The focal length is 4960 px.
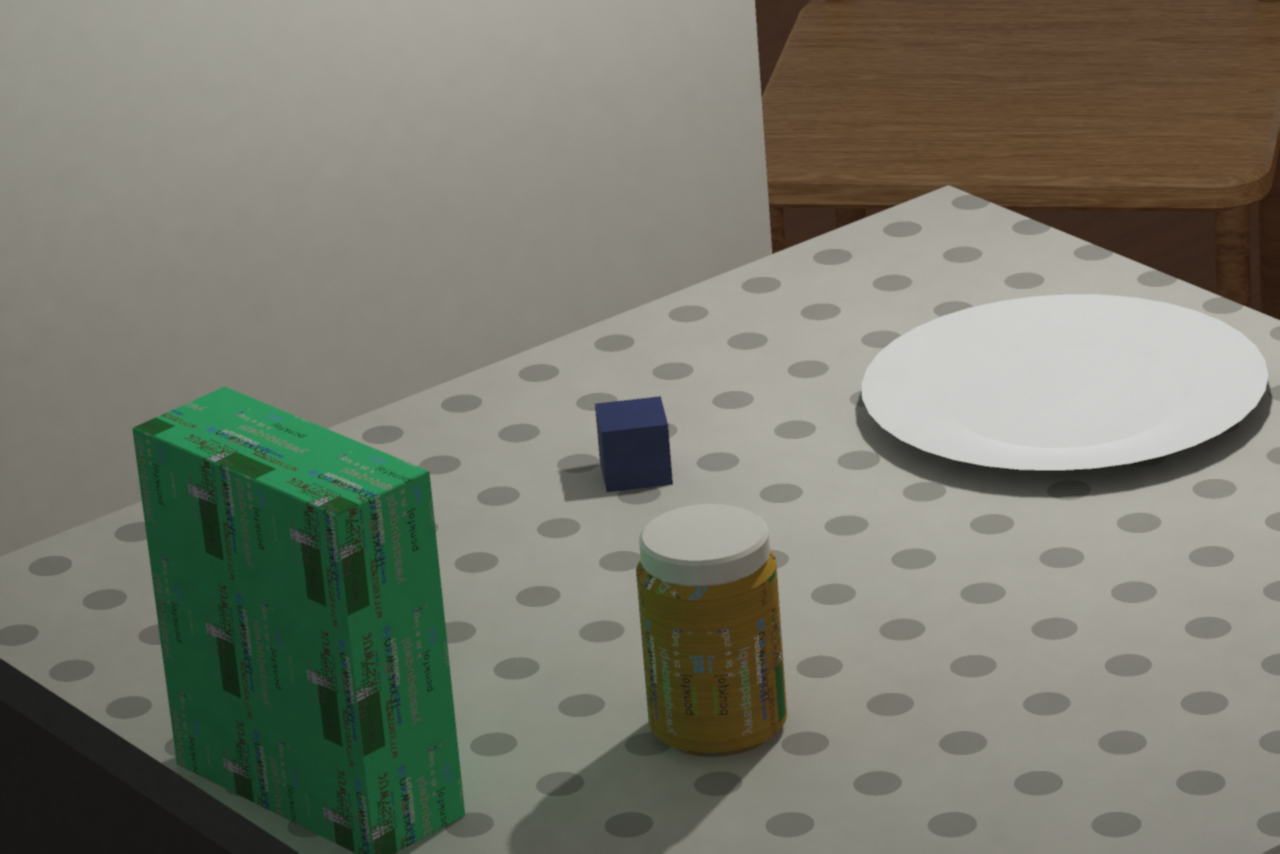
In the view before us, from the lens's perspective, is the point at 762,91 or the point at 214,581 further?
the point at 762,91

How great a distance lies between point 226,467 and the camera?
8.035ft

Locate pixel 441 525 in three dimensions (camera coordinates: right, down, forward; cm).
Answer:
(-11.2, 5.6, 281.0)

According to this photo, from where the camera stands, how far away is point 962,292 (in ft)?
9.979

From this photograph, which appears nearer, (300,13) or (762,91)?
(300,13)

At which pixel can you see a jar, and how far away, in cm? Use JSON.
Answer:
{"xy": [711, 630], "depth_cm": 251.1}

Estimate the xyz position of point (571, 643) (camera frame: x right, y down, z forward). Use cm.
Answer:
(-3.7, 11.7, 267.2)

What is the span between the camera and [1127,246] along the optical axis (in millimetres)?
4969

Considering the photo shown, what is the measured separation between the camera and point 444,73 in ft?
10.410

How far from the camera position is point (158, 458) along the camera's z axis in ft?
8.171

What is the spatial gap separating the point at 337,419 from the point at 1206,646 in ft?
2.554

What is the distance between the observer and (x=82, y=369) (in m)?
3.068

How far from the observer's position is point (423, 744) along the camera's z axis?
8.133ft

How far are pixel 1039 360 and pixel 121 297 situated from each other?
0.574 meters

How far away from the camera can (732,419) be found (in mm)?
2905

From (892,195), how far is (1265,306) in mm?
544

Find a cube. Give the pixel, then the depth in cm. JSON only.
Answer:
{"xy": [633, 444], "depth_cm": 282.1}

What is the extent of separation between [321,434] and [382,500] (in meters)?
0.077

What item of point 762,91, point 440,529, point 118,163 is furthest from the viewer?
point 762,91
